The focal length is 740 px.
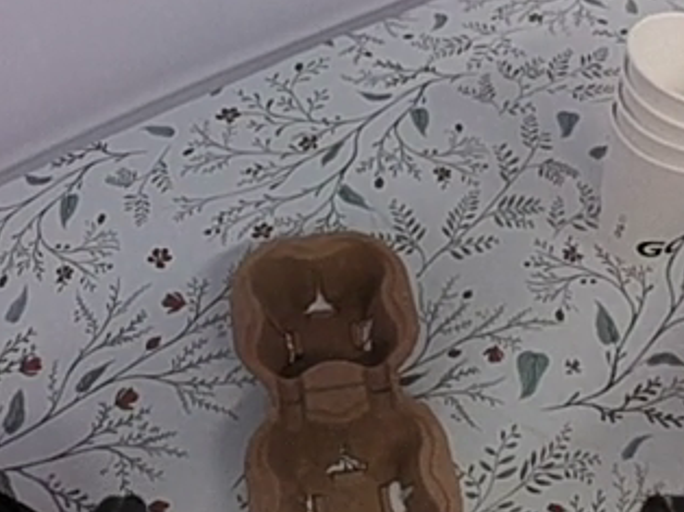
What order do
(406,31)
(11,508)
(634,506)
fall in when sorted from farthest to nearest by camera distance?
(406,31) → (634,506) → (11,508)

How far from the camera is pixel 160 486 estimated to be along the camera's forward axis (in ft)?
1.349

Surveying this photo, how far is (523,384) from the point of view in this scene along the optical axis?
1.434 ft

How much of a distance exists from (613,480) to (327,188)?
0.928ft

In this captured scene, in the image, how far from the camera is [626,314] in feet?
1.505

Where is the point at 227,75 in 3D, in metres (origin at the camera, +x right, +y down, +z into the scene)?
(-0.100, -0.154, 0.622)

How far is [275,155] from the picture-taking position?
0.561 metres

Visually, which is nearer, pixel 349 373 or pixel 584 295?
pixel 349 373

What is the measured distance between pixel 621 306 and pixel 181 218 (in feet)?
1.021

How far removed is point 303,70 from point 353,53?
4.9 centimetres

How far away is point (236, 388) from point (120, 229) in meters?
0.159

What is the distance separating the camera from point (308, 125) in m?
0.580

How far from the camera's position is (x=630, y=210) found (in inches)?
17.24

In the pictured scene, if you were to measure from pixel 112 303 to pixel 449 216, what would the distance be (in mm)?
240

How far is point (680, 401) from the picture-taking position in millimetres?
419

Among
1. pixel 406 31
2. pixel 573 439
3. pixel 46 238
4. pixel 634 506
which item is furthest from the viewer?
pixel 406 31

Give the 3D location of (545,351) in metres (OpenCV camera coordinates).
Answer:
(0.126, 0.061, 0.449)

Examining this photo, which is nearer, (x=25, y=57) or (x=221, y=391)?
(x=221, y=391)

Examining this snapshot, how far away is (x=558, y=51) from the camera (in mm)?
621

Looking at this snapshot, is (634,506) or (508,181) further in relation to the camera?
(508,181)

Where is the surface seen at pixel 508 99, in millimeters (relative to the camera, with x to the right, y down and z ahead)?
(136, -127, 585)

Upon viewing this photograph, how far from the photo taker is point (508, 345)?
1.491 ft

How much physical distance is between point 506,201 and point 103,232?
29.3 cm
